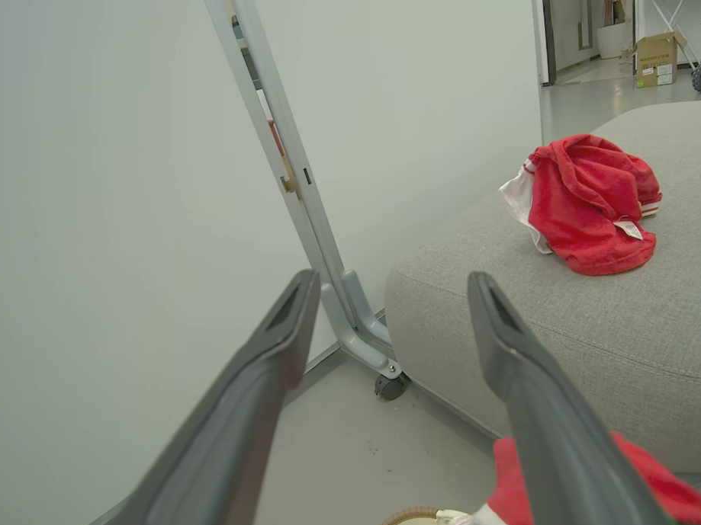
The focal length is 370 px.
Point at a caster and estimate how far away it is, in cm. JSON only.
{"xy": [390, 387], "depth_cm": 81.8}
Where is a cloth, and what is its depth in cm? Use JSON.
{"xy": [580, 195], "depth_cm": 43.2}
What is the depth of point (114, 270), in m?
0.608
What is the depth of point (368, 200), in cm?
91.7
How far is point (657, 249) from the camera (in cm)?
46.3
